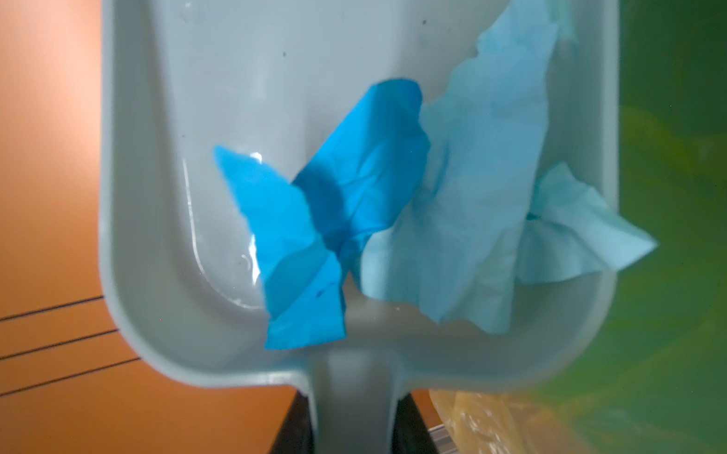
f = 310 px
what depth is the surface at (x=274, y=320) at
Close to 88 mm.
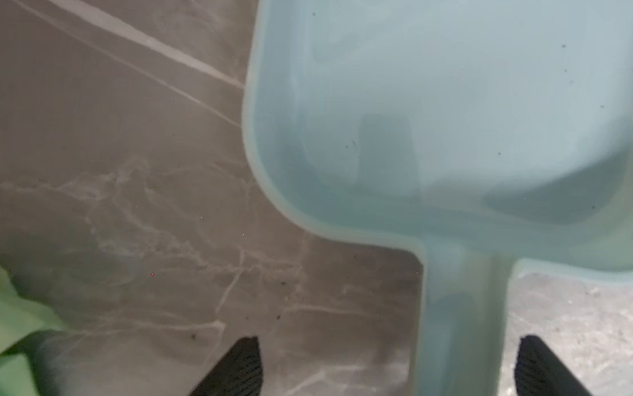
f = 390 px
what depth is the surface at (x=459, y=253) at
Close to 86 mm.
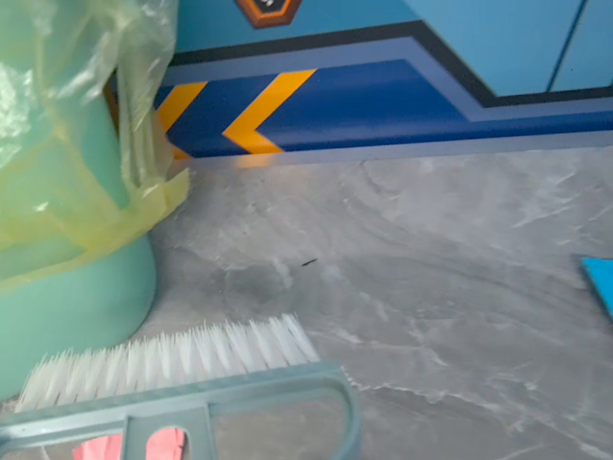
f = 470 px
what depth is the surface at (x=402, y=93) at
Close to 391 mm.
